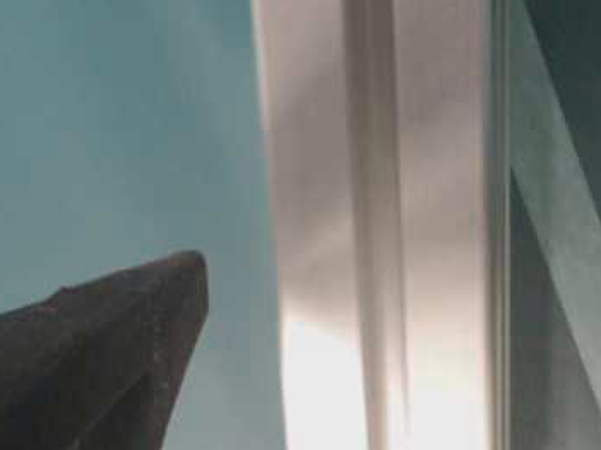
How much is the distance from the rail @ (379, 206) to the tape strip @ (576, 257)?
6.7cm

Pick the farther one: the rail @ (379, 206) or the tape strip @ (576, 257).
the tape strip

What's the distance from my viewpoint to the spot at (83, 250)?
21.8cm

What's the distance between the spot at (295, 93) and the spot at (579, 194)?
7.7cm

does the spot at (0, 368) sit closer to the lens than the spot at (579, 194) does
yes

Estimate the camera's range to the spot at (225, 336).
21.8cm

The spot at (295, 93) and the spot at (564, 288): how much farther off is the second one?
6.5cm

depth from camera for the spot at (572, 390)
20.9cm

